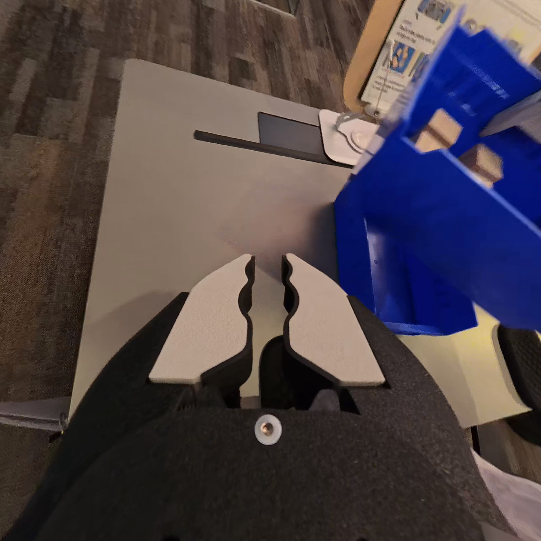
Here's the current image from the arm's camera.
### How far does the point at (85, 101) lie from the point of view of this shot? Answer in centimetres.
119.2cm.

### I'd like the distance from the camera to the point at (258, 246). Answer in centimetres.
41.8cm.

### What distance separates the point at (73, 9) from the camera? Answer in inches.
53.7in.

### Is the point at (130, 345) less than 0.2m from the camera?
Yes.

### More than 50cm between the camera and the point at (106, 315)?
No.

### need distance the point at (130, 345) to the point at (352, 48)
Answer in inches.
126.3in.

